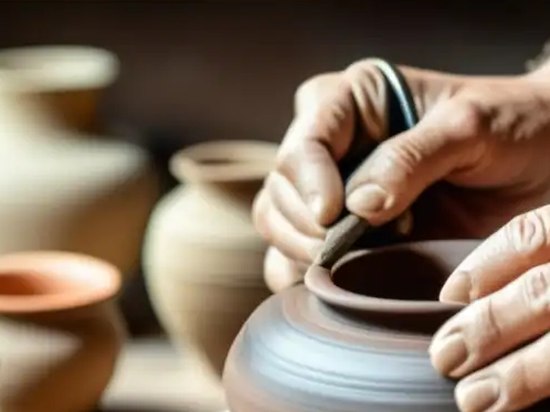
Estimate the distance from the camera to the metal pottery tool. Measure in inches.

I'd estimate 39.9 inches.

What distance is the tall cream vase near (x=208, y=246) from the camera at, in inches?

Maybe 45.7 inches.

